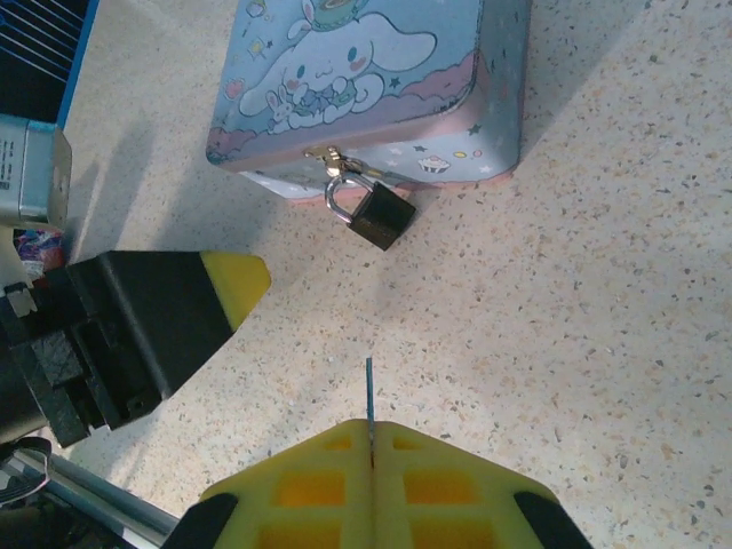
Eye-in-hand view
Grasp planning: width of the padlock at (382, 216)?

Just about 3.0 centimeters.

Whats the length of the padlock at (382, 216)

My estimate is 5.2 centimeters.

